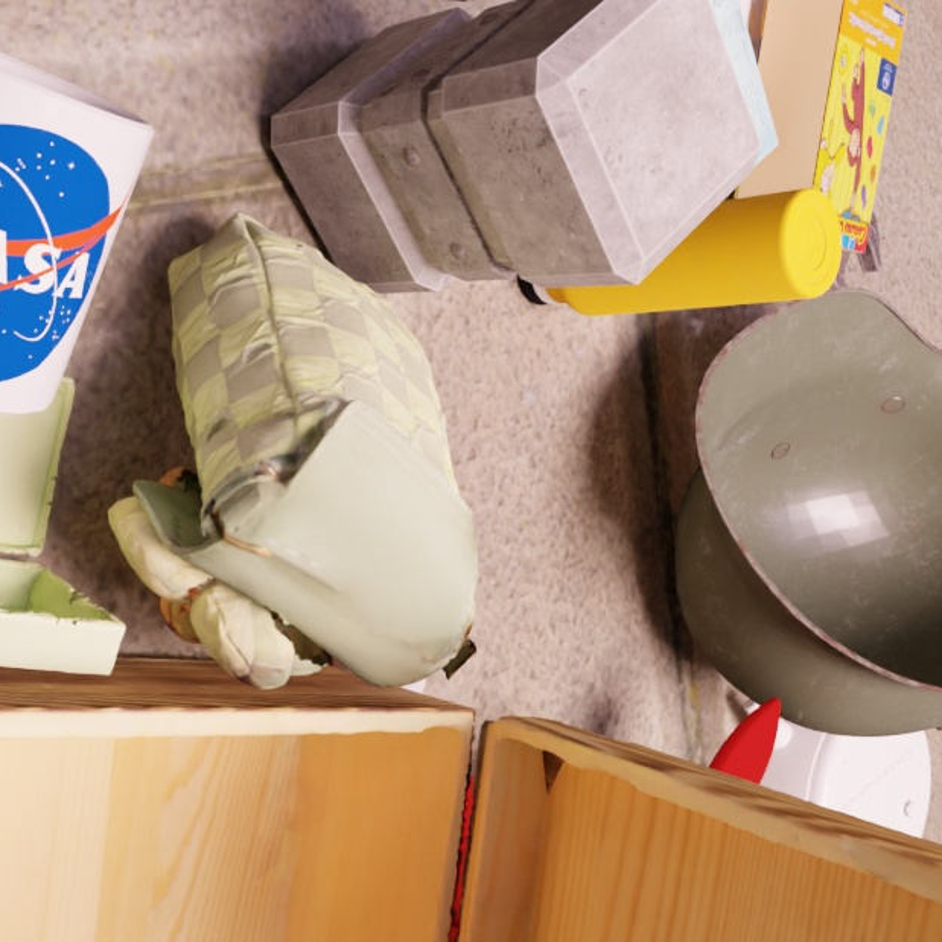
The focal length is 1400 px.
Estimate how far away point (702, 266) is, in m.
0.58
